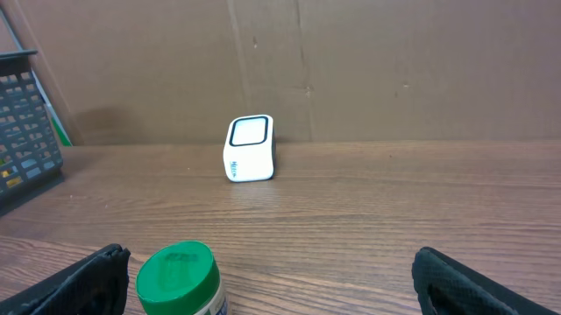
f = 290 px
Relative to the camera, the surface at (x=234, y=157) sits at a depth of 20 inches.
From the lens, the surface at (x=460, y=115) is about 21 inches away.
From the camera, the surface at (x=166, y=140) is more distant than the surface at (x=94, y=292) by 28 inches.
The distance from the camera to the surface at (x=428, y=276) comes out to 3 inches.
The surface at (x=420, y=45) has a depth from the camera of 20 inches.
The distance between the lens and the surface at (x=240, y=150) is 20 inches.
